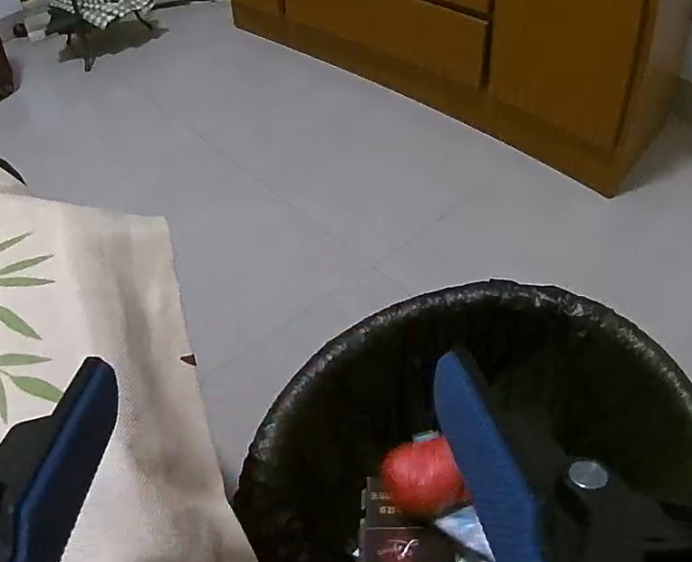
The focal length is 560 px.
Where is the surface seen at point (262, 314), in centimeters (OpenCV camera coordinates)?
(-14.3, 5.8, 94.8)

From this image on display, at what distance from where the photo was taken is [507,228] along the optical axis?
1.071m

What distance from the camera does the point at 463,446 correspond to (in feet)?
0.339

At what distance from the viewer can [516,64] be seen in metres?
1.078

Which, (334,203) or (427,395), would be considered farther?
(334,203)

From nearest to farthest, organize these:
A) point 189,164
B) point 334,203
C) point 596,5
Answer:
point 596,5 < point 334,203 < point 189,164

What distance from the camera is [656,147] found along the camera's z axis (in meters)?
1.244

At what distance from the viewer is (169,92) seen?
148.2cm

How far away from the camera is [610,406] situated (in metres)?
0.306

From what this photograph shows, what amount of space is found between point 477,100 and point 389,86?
29.2 cm

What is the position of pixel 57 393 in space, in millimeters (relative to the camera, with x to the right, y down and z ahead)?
(-89, 37, 155)

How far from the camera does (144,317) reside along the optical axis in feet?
0.692

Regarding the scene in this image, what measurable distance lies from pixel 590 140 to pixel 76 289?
1.106 metres

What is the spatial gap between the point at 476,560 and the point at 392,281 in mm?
706

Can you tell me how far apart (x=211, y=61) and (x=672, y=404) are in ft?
5.403

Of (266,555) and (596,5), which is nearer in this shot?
(266,555)

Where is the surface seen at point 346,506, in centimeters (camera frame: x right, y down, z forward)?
(0.3, 13.8, 32.1)

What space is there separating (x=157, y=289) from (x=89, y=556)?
12.8cm

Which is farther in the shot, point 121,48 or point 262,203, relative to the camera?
point 121,48

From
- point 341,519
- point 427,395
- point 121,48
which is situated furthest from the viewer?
point 121,48

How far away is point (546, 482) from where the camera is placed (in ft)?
0.261

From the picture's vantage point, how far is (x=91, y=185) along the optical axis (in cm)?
120.6

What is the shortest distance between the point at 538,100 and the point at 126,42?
1466 millimetres
